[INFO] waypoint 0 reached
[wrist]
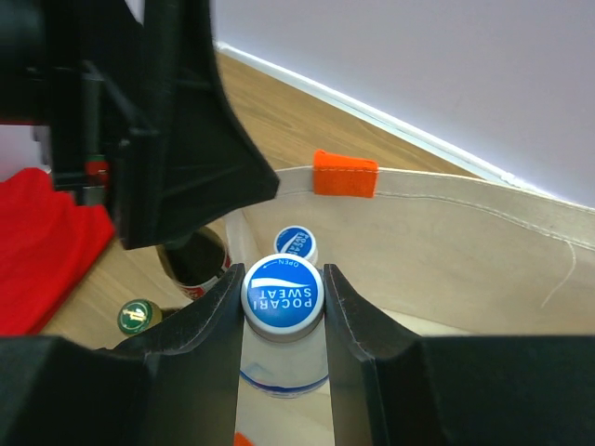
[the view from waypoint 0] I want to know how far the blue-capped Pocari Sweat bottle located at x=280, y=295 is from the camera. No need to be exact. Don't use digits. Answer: Five inches
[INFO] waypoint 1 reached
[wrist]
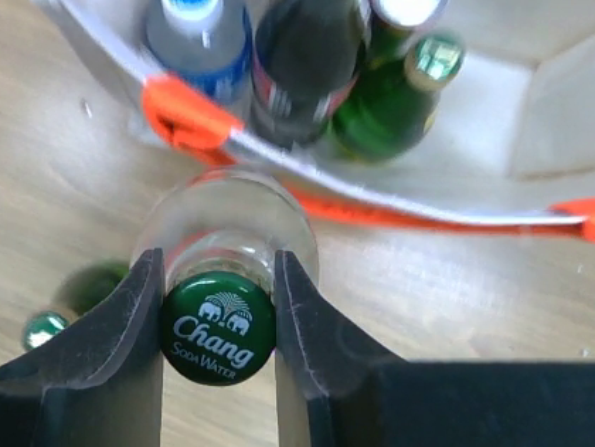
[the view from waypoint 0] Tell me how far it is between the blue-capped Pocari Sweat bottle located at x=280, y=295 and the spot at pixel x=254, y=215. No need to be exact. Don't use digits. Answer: Five inches
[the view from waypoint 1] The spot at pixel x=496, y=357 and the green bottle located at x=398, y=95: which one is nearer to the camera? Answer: The green bottle located at x=398, y=95
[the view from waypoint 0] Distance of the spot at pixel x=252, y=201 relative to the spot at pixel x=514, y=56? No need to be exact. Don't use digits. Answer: Fifteen inches
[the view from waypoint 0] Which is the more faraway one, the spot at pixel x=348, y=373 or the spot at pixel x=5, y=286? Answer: The spot at pixel x=5, y=286
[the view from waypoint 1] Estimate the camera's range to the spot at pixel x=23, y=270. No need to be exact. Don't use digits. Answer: Eighteen inches
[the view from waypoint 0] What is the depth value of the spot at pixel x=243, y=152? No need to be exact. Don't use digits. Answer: Six inches
